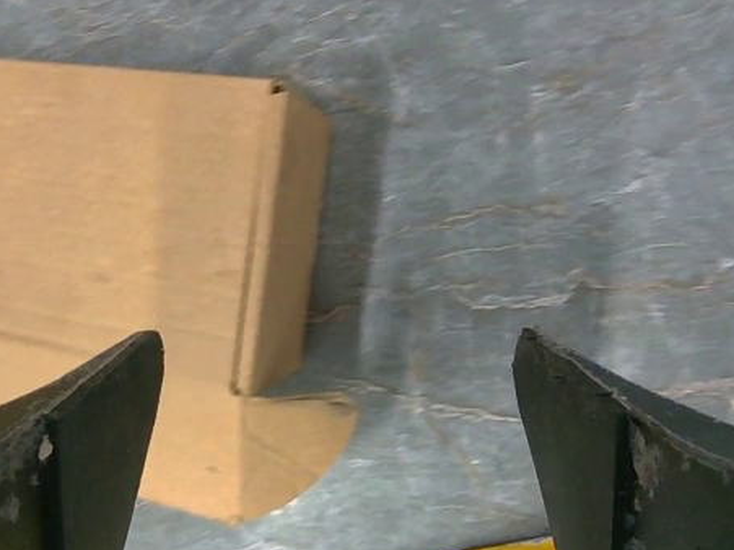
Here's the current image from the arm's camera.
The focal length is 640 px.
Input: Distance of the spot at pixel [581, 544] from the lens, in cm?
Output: ~11.2 cm
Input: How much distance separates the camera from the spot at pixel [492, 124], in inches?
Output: ~8.6 in
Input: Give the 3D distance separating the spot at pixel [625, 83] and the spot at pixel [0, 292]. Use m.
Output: ~0.216 m
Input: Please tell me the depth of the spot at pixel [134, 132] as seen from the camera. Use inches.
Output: ~7.5 in
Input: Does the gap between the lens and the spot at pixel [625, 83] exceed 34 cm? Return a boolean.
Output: False
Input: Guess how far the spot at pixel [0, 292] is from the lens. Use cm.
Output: ~20.4 cm
